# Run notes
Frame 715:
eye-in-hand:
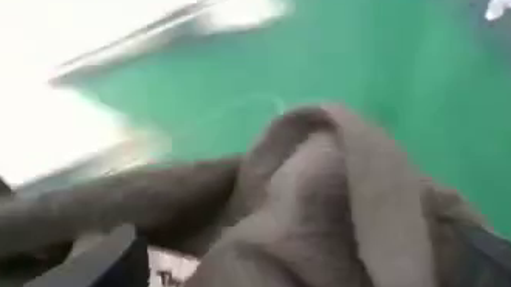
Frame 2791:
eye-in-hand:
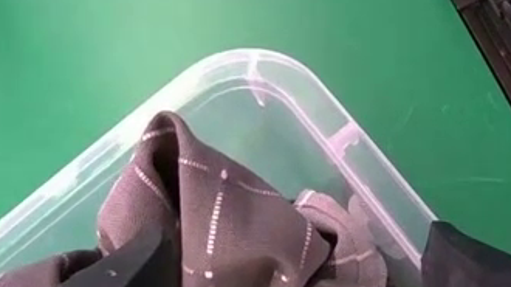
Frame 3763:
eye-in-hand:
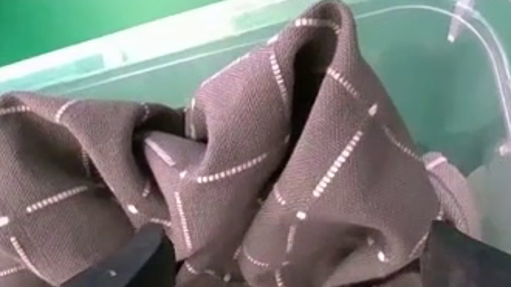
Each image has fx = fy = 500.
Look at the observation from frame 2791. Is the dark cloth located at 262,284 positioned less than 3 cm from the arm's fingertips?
no
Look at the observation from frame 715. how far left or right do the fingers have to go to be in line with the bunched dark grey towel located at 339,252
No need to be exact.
1 cm to the right
